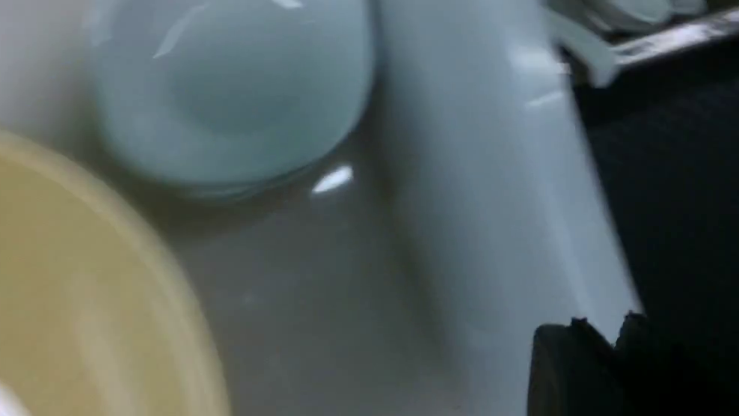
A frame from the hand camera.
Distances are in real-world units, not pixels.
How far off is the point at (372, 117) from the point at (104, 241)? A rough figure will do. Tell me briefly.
Somewhere around 0.17m.

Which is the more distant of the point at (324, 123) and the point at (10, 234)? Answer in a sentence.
The point at (324, 123) is further away.

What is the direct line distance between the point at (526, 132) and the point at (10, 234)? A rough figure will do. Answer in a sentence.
The distance is about 0.18m.

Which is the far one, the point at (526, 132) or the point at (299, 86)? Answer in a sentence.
The point at (299, 86) is further.

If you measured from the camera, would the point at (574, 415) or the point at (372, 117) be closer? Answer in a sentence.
I'd say the point at (574, 415).

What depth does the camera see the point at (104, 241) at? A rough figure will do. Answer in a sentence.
That's 0.22m.

